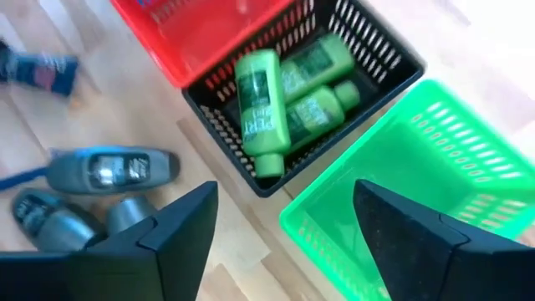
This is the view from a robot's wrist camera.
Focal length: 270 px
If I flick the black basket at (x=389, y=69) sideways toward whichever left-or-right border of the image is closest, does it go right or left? Right.
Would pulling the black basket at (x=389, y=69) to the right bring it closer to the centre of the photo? No.
